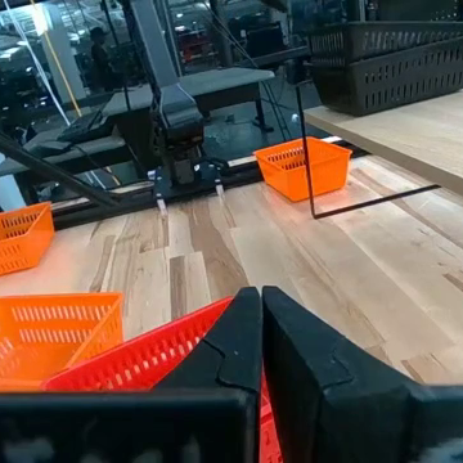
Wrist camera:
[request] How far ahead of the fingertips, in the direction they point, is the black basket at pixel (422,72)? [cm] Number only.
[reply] 36.6
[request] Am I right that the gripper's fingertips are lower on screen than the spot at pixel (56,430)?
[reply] no
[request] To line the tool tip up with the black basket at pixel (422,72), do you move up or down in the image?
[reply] up
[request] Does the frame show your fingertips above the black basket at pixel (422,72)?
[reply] no
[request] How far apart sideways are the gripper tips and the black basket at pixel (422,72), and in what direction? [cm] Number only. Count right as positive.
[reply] 19.6
